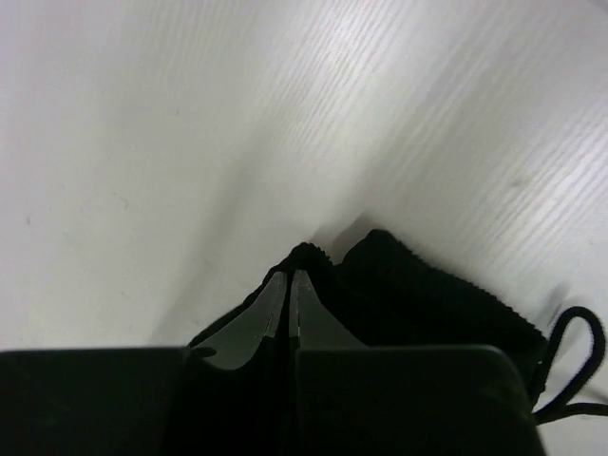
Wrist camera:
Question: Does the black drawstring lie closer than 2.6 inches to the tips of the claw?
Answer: No

